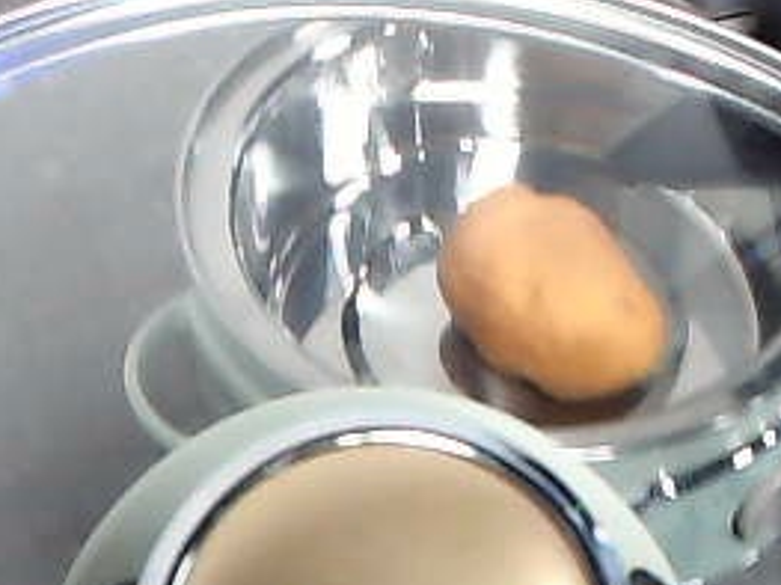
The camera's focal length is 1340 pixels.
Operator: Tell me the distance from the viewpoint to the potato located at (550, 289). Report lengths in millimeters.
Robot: 437
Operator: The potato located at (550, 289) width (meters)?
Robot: 0.084
